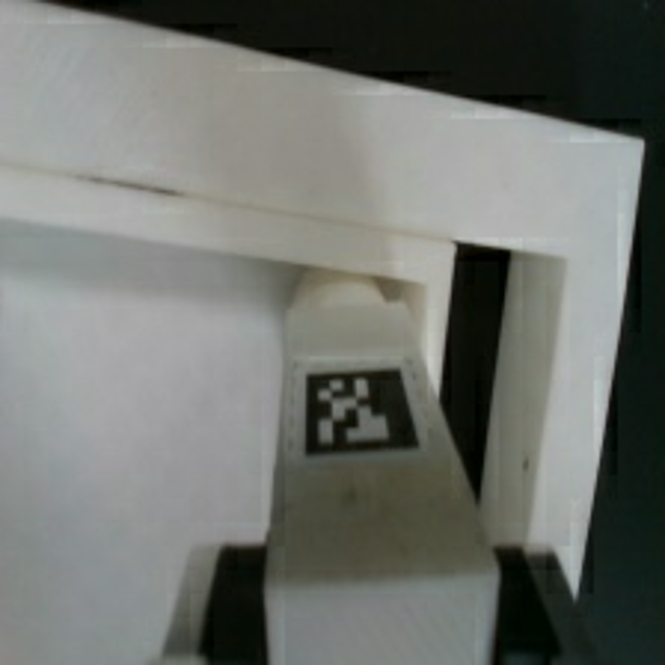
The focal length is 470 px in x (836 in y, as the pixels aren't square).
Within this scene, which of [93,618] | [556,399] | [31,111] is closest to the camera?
[31,111]

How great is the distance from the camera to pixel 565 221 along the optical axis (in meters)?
0.130

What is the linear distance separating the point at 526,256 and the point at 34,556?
16.8 centimetres

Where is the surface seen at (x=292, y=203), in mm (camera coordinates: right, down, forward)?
(-11, -18, 119)

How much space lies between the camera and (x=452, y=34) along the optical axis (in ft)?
0.479

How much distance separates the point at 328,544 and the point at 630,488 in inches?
6.57

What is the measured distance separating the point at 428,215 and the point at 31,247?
4.52 inches

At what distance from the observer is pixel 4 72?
0.106 metres

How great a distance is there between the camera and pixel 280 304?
0.496 ft

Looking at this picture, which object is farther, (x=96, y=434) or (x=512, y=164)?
(x=96, y=434)

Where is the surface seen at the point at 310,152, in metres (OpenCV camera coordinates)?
(-0.007, -0.025, 0.118)

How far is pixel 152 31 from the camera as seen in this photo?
0.108 metres

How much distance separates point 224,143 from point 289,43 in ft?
0.118

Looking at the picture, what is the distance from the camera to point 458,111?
121 mm

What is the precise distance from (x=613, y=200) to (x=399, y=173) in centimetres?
6.2

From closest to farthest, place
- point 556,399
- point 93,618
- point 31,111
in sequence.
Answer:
point 31,111 < point 556,399 < point 93,618

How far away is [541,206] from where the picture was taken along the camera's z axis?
12.9 centimetres

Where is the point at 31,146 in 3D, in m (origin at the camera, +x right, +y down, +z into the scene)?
(-0.072, -0.024, 0.110)

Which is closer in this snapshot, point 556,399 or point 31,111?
point 31,111

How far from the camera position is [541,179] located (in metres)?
0.127

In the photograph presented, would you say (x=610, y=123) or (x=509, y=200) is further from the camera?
(x=610, y=123)

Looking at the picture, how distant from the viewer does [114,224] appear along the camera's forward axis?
11.5cm

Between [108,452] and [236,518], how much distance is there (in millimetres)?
42
